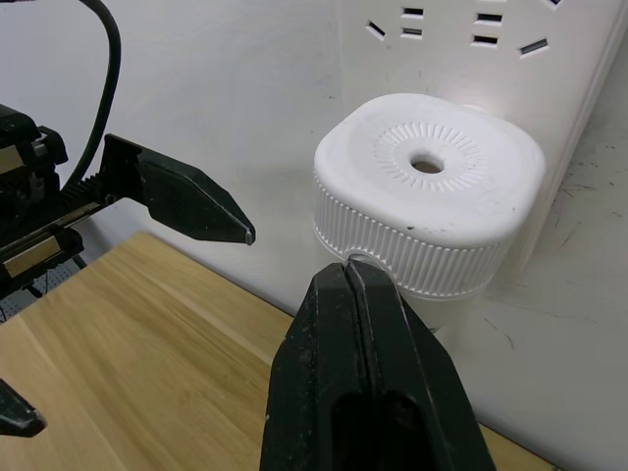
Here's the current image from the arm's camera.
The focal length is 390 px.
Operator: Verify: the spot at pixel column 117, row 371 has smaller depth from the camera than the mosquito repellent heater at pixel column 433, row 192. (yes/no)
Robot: no
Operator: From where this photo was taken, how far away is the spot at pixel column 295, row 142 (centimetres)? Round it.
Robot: about 24 cm
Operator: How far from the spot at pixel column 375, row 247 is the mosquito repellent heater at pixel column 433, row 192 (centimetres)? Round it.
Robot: about 2 cm
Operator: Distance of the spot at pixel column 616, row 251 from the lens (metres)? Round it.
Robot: about 0.15 m
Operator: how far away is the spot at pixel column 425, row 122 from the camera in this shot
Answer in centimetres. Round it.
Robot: about 11 cm
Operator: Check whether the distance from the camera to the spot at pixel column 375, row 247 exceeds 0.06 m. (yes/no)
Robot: yes
